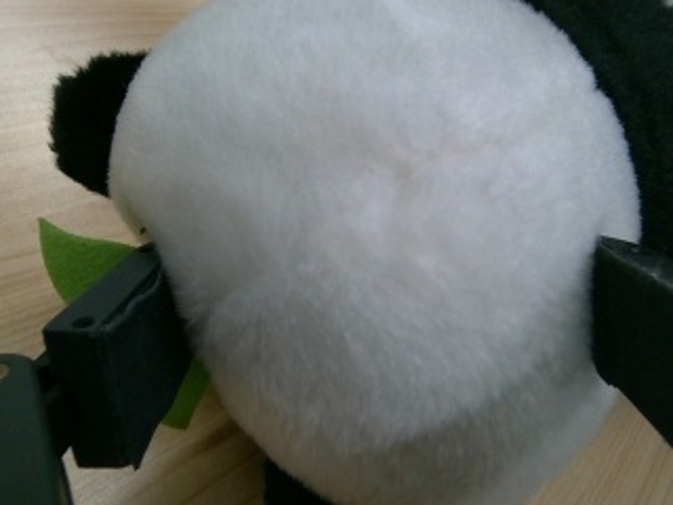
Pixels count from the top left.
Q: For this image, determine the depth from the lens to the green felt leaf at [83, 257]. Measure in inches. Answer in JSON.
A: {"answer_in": 4.1}
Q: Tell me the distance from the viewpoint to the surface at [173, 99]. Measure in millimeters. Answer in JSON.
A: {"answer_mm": 76}
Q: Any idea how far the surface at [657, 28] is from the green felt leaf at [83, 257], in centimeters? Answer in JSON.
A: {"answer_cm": 14.2}
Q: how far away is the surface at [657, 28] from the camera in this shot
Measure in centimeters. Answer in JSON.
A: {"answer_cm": 10.4}
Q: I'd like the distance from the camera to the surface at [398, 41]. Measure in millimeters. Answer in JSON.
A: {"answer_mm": 82}
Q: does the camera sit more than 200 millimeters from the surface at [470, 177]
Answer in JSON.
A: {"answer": false}
